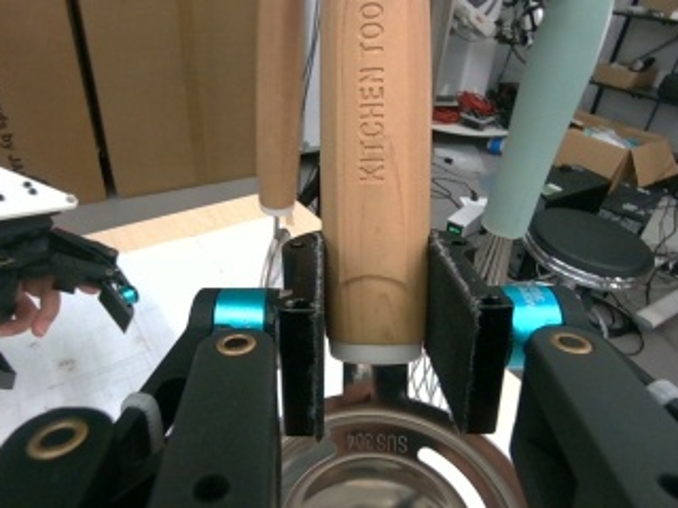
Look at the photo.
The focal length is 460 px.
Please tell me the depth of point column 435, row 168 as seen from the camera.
268.0 cm
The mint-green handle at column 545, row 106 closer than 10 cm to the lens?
no
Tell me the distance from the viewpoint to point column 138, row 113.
188.5 cm
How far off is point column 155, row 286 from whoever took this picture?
58.3 cm
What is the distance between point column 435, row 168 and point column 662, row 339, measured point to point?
144.6 cm
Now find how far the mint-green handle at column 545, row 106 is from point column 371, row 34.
12.7 cm
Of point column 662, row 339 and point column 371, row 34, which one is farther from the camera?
point column 662, row 339
